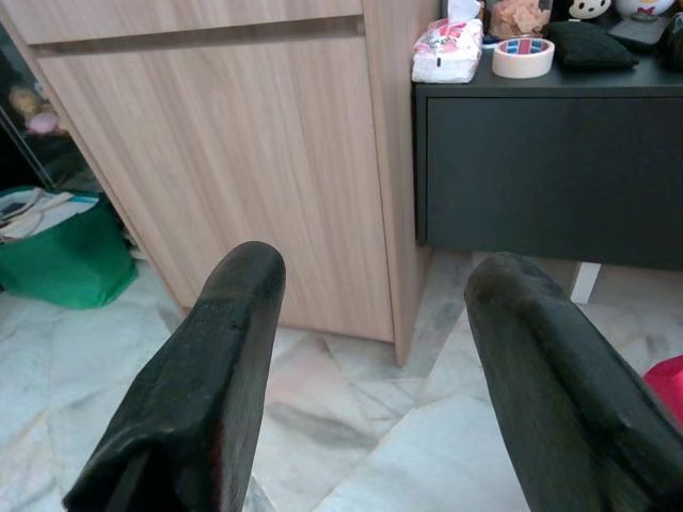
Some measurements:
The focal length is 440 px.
Could you check if the wooden cabinet at <235, 139> is closer to the camera than 1000 mm? Reply YES or NO. -> YES
Judging from the image, how far is the wooden cabinet at <235, 139> from the spot at pixel <425, 105>? I need it in millimetres. -> 310
Verify: the spot at pixel <100, 370> has smaller depth from the camera than the spot at pixel <315, 51>. Reply YES or NO. -> NO
